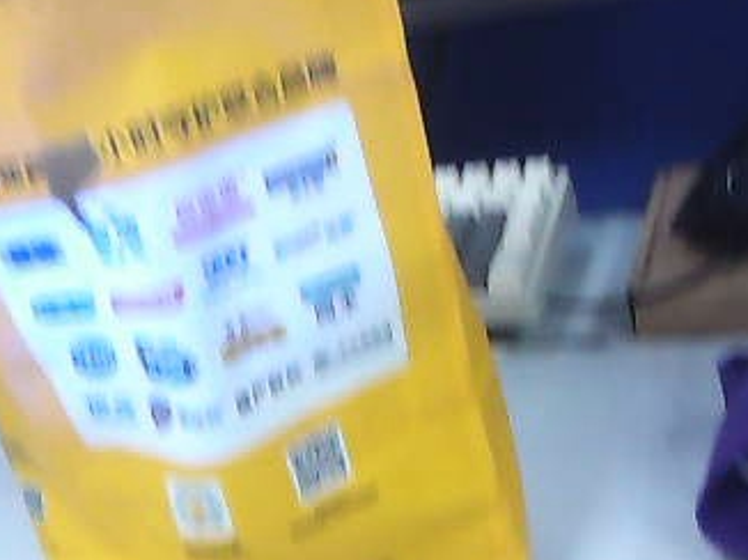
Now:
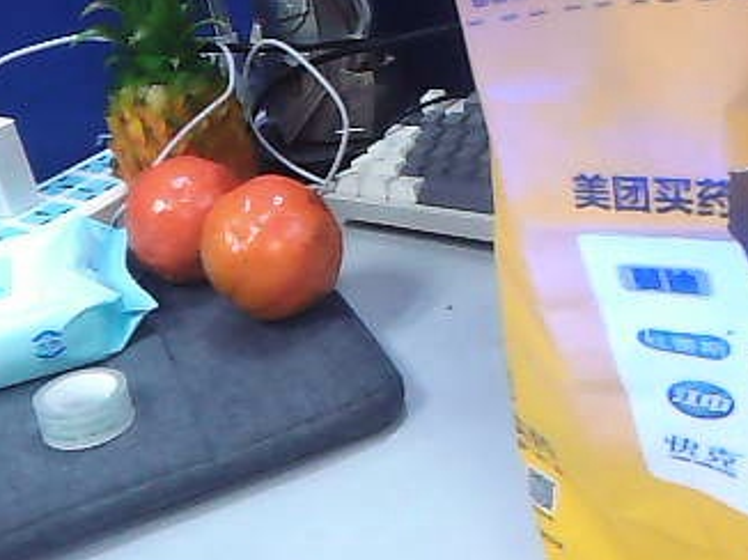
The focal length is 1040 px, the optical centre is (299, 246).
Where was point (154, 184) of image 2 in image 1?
out of view
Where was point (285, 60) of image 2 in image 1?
out of view
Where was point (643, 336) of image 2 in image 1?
[35, 308]
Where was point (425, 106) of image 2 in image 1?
out of view
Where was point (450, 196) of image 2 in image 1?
hidden
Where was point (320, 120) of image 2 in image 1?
out of view
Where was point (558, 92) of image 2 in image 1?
out of view
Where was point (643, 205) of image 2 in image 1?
out of view
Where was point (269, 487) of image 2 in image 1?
out of view
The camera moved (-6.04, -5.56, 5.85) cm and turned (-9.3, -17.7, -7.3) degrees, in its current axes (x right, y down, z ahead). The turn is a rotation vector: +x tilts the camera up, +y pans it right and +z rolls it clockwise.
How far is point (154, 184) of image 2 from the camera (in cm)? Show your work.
Match in image 1: out of view, so can't triangulate
Depth ≈ 62.6 cm
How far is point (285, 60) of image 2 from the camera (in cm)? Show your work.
Match in image 1: out of view, so can't triangulate
Depth ≈ 76.6 cm
